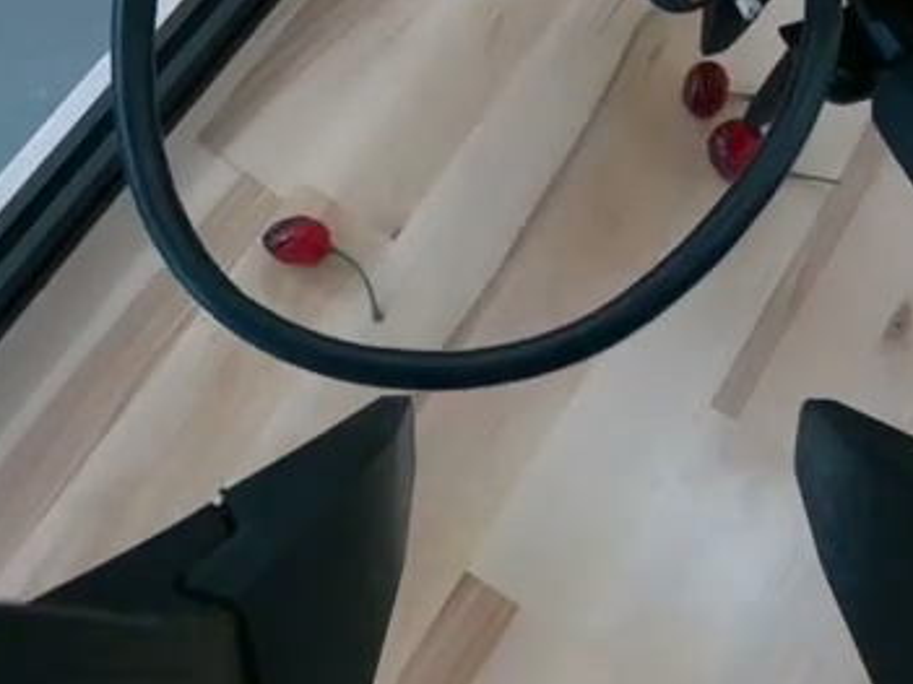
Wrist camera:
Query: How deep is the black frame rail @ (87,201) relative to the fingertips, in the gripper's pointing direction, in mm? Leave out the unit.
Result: 203
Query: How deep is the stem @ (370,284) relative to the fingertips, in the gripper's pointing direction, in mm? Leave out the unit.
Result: 199
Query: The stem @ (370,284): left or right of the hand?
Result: left
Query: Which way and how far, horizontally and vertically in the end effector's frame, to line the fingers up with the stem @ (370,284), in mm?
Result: left 71 and down 51
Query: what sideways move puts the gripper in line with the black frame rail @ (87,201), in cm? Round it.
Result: left 17
